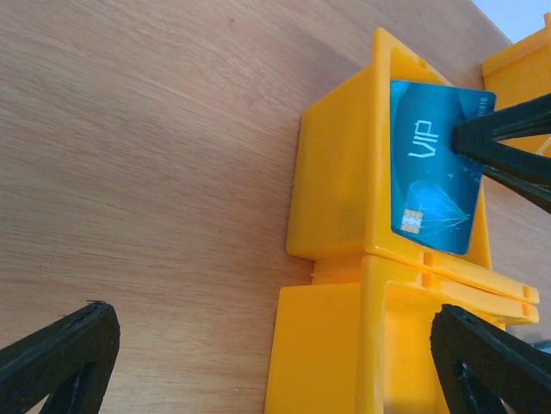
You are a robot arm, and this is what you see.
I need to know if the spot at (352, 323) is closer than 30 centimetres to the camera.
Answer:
Yes.
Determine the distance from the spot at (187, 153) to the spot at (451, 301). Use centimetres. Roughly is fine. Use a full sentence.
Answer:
Between the spot at (187, 153) and the spot at (451, 301), the distance is 15 centimetres.
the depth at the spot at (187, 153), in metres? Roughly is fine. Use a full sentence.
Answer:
Seen from the camera, the spot at (187, 153) lies at a depth of 0.18 metres.
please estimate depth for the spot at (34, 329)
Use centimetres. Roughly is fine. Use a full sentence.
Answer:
The z-distance from the camera to the spot at (34, 329) is 13 centimetres.
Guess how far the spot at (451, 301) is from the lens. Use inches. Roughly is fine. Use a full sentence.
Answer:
The spot at (451, 301) has a depth from the camera of 6 inches.
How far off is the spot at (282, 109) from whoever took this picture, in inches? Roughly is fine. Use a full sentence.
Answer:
Seen from the camera, the spot at (282, 109) lies at a depth of 9 inches.
